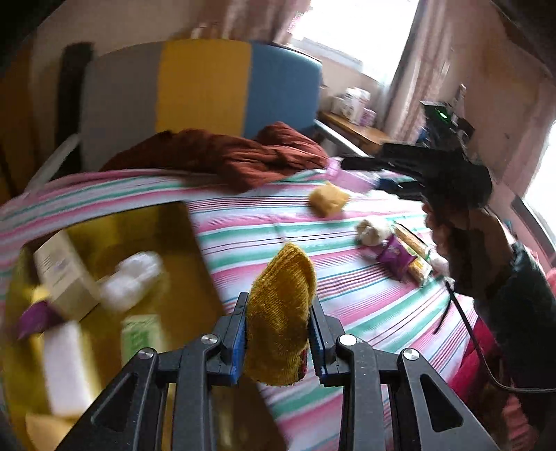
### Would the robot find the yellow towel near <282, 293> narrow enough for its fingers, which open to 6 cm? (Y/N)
Y

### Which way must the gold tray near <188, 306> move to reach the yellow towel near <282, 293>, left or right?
right

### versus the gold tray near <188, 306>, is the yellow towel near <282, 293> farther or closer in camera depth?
closer

